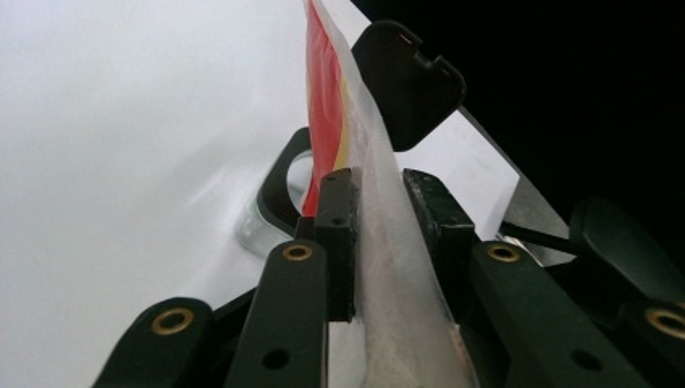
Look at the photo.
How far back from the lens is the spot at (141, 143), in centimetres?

Maybe 26.2 cm.

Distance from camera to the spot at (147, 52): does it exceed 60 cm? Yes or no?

no

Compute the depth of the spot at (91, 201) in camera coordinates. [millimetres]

234 mm, roughly.

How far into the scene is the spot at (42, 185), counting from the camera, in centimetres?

22.5 cm from the camera.

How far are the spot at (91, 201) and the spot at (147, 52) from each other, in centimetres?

That's roughly 13.5 cm.

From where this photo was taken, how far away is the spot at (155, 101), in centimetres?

About 27.9 cm from the camera.

